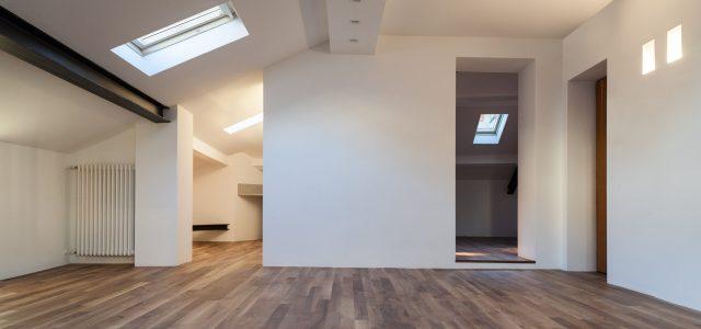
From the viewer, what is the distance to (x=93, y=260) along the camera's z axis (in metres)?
6.49

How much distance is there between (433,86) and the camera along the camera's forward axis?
6.20 meters

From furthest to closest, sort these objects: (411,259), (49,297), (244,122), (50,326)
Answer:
(244,122) → (411,259) → (49,297) → (50,326)

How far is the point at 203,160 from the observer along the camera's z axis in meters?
9.67

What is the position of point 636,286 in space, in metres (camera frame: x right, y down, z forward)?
(2.87, 1.22, 4.47)

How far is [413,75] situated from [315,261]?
2.89 meters

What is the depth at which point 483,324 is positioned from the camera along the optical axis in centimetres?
336

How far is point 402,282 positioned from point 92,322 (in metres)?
3.05

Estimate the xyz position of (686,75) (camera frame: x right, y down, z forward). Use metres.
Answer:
(2.92, -0.78, 3.88)

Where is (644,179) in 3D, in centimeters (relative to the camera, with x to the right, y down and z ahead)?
(289, 15, 438)

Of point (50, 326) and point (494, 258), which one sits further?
point (494, 258)

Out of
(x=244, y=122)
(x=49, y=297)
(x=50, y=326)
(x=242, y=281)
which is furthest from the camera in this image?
(x=244, y=122)

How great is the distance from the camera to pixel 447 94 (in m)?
6.18

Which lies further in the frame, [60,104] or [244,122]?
[244,122]

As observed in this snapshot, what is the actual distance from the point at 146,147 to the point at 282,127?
1.92m

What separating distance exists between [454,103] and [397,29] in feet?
4.19

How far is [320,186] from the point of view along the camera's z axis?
241 inches

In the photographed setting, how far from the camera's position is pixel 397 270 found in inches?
232

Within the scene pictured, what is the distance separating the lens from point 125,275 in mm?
5477

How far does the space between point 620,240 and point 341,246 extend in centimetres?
329

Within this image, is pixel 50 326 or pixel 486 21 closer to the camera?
pixel 50 326

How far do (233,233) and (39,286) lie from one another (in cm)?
542

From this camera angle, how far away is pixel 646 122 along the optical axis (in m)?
4.38
